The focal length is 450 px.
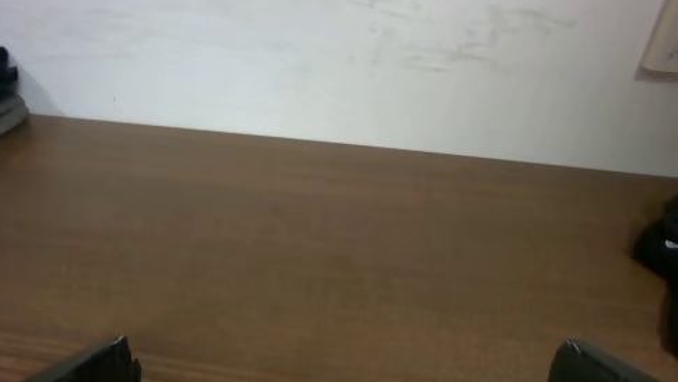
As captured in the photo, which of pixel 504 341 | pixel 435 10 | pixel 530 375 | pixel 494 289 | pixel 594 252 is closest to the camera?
pixel 530 375

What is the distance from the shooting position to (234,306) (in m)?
0.34

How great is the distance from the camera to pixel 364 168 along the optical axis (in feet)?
1.87

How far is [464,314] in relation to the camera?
1.162 ft

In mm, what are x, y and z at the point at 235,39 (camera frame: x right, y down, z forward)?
(-130, -192, 571)

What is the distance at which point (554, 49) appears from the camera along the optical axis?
550mm

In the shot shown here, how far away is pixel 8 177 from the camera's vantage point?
1.586 ft

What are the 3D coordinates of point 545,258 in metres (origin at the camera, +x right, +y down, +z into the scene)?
(0.200, 0.065, 0.430)

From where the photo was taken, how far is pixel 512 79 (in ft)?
1.88

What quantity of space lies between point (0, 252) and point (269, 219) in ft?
0.75

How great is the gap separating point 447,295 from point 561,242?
0.17m

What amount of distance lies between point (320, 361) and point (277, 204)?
211 millimetres

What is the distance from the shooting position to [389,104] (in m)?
0.60

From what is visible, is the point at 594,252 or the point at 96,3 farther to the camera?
the point at 96,3

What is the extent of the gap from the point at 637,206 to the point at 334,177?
0.37m

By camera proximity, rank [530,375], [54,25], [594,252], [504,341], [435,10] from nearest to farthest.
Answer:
[530,375] → [504,341] → [594,252] → [435,10] → [54,25]

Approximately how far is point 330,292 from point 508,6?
15.81 inches

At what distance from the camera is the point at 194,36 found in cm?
57.3

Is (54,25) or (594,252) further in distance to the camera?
(54,25)

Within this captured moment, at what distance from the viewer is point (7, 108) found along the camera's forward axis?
1.916ft

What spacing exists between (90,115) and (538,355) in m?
0.63

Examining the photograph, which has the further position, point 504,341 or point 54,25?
point 54,25

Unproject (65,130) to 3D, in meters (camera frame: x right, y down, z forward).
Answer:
(-0.366, -0.081, 0.601)
